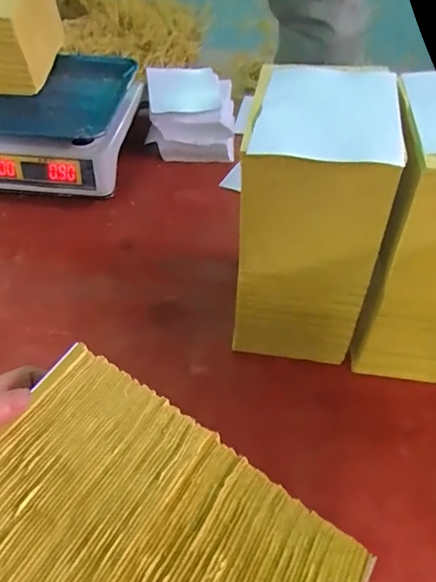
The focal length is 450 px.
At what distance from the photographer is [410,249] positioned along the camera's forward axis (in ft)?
1.201

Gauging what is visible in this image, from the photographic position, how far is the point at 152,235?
0.633 m

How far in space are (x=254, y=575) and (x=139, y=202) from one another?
0.526 meters

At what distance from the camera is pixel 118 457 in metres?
0.298

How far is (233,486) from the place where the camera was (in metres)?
0.286

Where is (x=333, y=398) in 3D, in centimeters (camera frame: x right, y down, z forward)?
(11.6, 10.7, 45.3)

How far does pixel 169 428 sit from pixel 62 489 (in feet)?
0.247

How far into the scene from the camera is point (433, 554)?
0.366 meters

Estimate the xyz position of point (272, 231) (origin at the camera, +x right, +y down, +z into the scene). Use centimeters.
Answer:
(4.5, -5.0, 37.5)

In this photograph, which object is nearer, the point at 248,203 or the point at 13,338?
the point at 248,203

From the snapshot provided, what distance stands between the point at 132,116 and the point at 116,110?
0.089 meters

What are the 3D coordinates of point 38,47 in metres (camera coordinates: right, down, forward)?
(-0.268, -0.364, 0.677)

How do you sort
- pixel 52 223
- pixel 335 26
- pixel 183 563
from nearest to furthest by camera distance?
1. pixel 183 563
2. pixel 52 223
3. pixel 335 26

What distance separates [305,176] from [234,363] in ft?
0.735

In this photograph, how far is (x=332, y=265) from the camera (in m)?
0.391

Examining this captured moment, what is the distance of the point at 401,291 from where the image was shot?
0.397 m

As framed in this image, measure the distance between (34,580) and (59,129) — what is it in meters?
0.530

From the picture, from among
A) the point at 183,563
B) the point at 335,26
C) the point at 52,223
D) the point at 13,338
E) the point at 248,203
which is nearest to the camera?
the point at 183,563

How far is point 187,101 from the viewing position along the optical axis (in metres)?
0.822

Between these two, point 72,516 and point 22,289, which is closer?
point 72,516

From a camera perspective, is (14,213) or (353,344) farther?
(14,213)

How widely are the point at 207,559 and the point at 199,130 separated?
61.5 centimetres

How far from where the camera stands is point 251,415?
44.0 cm
